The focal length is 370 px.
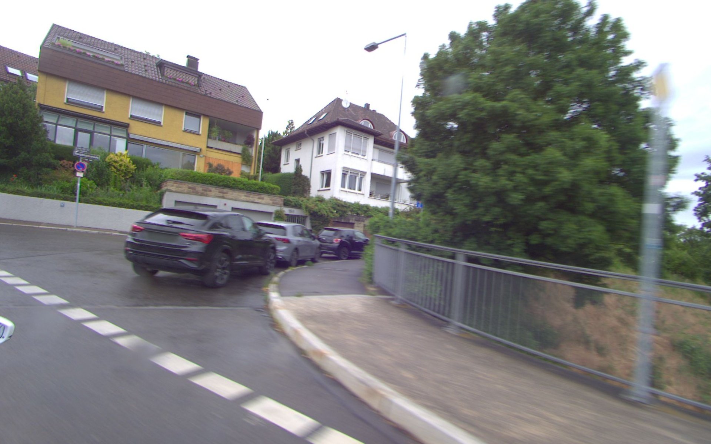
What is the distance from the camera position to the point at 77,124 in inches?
867

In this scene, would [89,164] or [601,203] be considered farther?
[89,164]

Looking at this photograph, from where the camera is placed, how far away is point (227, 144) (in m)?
27.9

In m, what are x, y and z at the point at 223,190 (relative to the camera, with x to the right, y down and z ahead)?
(-8.06, -2.40, 22.03)

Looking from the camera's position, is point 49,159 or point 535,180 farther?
point 49,159

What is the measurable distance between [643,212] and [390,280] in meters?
6.91

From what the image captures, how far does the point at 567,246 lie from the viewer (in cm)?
811

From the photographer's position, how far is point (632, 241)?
962cm

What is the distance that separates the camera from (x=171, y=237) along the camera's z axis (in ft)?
22.3

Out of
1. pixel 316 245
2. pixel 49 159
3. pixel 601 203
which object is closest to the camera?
pixel 601 203

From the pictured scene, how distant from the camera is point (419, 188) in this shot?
378 inches

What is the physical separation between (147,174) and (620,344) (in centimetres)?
2493

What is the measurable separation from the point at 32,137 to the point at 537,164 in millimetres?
22446

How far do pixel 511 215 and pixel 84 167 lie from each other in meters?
18.3

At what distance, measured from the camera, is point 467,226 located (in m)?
10.6

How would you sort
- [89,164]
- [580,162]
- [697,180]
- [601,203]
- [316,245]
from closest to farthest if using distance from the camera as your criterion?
[580,162] → [601,203] → [316,245] → [89,164] → [697,180]

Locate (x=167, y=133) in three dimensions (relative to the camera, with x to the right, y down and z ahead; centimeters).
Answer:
(-1313, -659, 2539)

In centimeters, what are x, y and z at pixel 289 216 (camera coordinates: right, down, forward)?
(-497, -109, 2686)

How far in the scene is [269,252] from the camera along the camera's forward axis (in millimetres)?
9991

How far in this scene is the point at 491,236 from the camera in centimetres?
975

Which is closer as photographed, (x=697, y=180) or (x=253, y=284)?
(x=253, y=284)

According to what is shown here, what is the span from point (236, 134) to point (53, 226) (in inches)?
651

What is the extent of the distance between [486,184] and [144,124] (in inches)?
966
